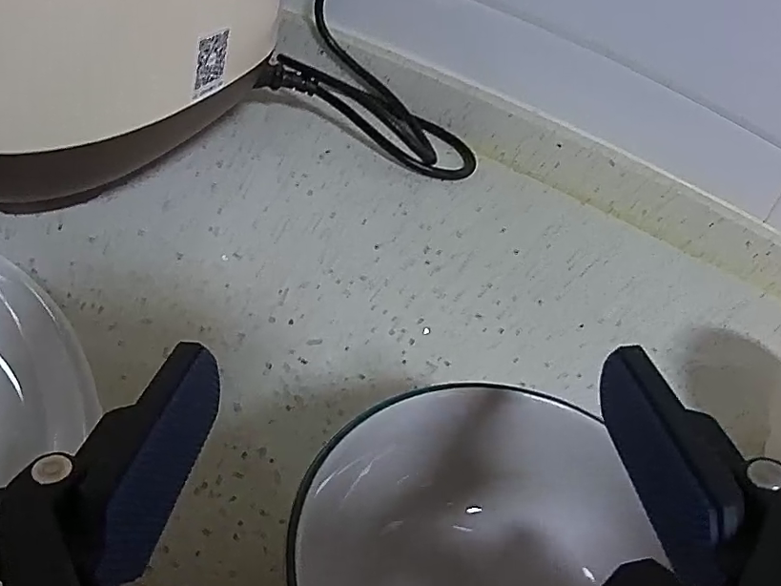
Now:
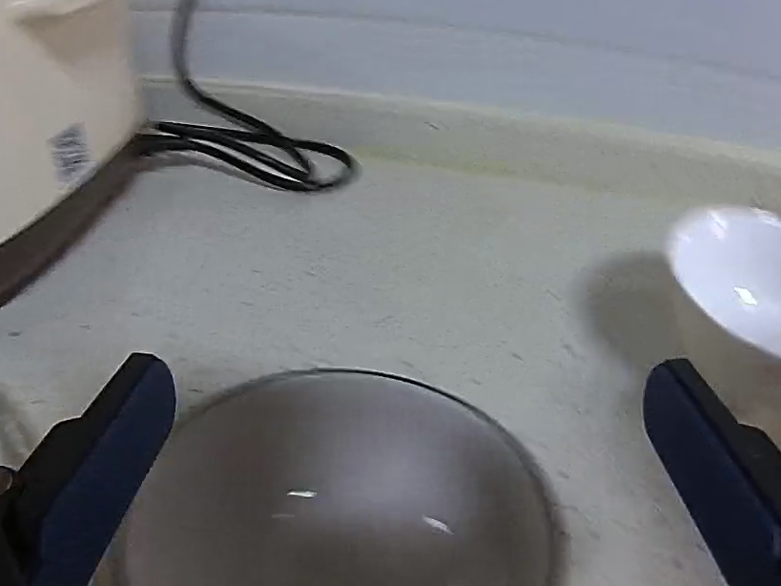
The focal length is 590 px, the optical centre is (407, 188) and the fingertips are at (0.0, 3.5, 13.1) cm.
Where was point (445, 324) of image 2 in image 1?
[559, 351]
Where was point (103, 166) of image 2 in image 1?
[229, 85]
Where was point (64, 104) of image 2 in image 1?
[226, 6]
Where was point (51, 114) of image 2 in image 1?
[211, 12]
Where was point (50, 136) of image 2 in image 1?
[202, 37]
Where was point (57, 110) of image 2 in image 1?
[217, 10]
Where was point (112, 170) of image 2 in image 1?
[232, 92]
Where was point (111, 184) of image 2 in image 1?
[225, 106]
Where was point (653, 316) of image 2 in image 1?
[743, 392]
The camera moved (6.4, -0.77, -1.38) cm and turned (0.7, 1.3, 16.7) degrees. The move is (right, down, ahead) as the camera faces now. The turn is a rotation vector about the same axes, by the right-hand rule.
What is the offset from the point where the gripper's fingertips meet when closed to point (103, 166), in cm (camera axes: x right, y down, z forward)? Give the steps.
In image 1: (229, 85)
Lens distortion: too large to triangulate
Estimated depth ≈ 30.5 cm
Right of the camera ≈ -17.4 cm
Down from the camera ≈ -1.2 cm
Offset = (right, down, depth) - fingertips = (-17.4, -1.2, 30.5) - (0.0, 3.5, 13.1) = (-17.4, -4.7, 17.4) cm
If I closed now, would that point be between the fingertips? no
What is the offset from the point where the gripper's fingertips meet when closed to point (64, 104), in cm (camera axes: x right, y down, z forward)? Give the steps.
In image 1: (226, 6)
Lens distortion: too large to triangulate
Estimated depth ≈ 25.7 cm
Right of the camera ≈ -17.2 cm
Down from the camera ≈ -4.2 cm
Offset = (right, down, depth) - fingertips = (-17.2, -4.2, 25.7) - (0.0, 3.5, 13.1) = (-17.2, -7.7, 12.6) cm
If I closed now, would that point be between the fingertips? no
